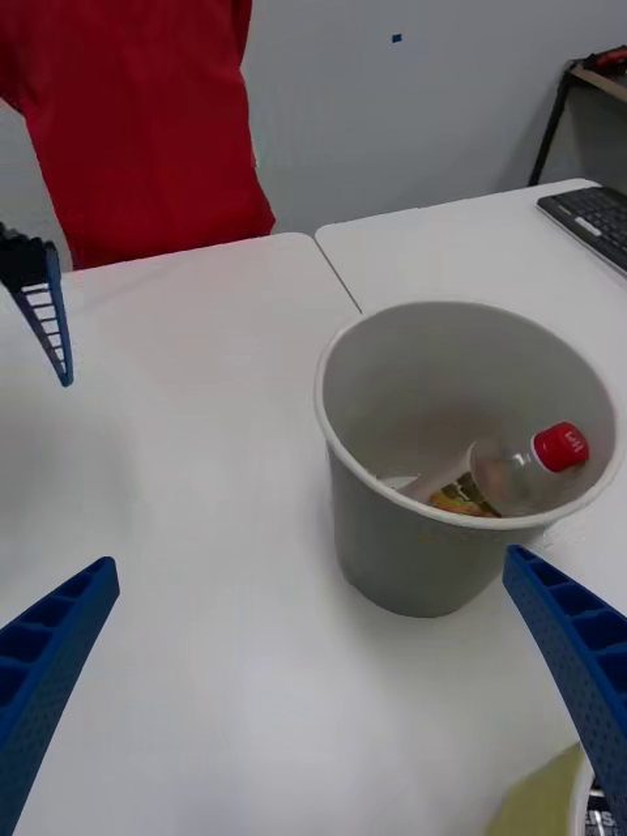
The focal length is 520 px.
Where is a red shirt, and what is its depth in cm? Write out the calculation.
Pixel: (145, 119)
Edges: (30, 135), (247, 112)
Size in pixels = sqrt((247 - 30)^2 + (135 - 112)^2) = 218 px
Actual size ≈ 34.2 cm
Distance from the camera = focal length * actual size / size in pixels = 520 * 34.2 / 218 = 81.6 cm
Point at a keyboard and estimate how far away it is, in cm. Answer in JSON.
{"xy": [593, 216], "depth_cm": 91.8}
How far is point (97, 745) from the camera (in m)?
0.403
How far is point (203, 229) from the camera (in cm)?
91.8
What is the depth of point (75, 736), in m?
0.407
